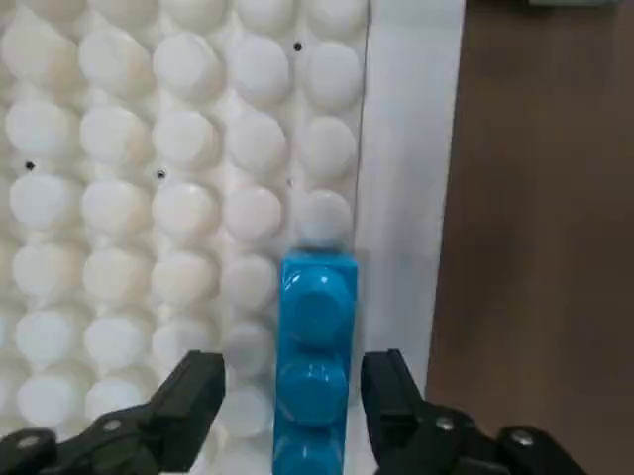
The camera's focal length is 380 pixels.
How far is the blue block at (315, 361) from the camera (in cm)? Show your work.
True size ≈ 2.9 cm
Edge pixels: (276, 359), (349, 364)
Apparent size = √((349 − 276)² + (364 − 359)²) = 73 px
Depth = focal length × true size / apparent size = 380 × 2.9 / 73 = 15.1 cm
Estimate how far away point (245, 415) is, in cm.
18.6
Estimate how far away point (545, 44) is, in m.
0.192
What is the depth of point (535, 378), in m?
0.215
